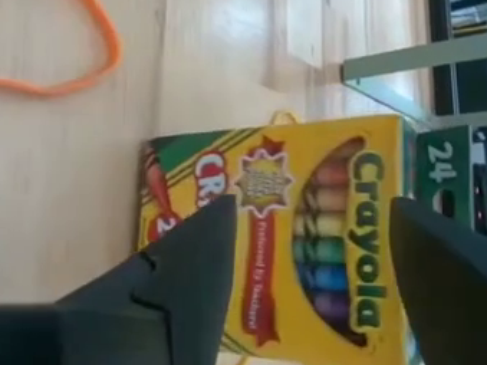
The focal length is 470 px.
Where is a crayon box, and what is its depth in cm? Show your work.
Location: (315, 176)
Opposite edges: (275, 127), (278, 358)
Size in the image = √((278 − 275)² + (358 − 127)²) = 231 px
True size ≈ 7.2 cm
Depth = focal length × true size / size in the image = 470 × 7.2 / 231 = 14.6 cm
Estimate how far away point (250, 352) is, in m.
0.14
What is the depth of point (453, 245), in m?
0.08
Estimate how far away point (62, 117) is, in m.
0.16
